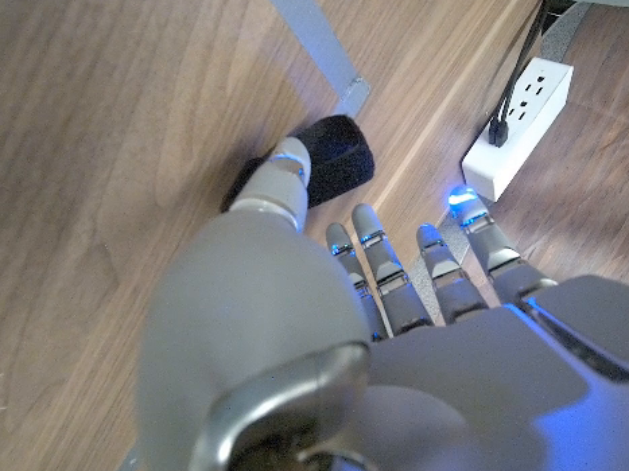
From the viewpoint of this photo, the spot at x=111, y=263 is 16.1 centimetres away.
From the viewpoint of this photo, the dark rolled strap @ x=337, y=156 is 15.3 centimetres away.
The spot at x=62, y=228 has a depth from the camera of 14.1 centimetres.
